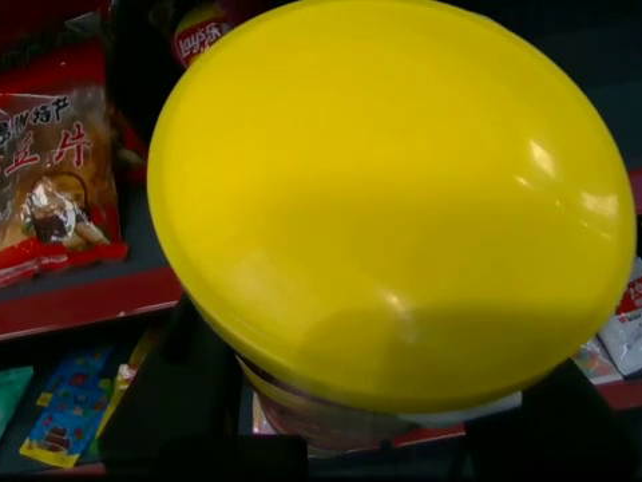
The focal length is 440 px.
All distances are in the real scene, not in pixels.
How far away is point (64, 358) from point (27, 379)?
0.255 ft

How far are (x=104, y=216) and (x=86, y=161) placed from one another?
0.06 m

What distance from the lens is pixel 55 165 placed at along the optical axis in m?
0.42

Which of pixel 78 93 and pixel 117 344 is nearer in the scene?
pixel 78 93

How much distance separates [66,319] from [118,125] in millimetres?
238

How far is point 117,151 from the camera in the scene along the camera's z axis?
0.51m

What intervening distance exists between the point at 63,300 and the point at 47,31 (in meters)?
0.33

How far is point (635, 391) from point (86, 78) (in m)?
0.84

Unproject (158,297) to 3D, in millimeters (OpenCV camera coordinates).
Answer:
(-145, 51, 386)

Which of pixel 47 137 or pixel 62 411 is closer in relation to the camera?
pixel 47 137

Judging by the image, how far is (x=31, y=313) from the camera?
1.343ft

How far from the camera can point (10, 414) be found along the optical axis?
30.22 inches

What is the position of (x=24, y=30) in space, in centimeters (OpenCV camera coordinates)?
(-34.5, -24.6, 50.0)

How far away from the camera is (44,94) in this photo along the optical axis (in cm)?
45.7

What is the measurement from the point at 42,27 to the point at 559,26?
630 millimetres

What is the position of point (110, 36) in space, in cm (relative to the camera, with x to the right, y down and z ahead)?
(-24.8, -24.1, 50.8)

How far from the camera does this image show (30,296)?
41.0cm

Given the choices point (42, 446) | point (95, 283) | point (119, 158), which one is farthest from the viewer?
point (42, 446)

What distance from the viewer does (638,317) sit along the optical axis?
0.66 meters

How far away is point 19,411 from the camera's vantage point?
2.541 feet

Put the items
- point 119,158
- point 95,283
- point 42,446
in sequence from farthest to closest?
1. point 42,446
2. point 119,158
3. point 95,283

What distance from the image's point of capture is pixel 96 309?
39.8 centimetres

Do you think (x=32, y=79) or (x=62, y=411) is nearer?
(x=32, y=79)
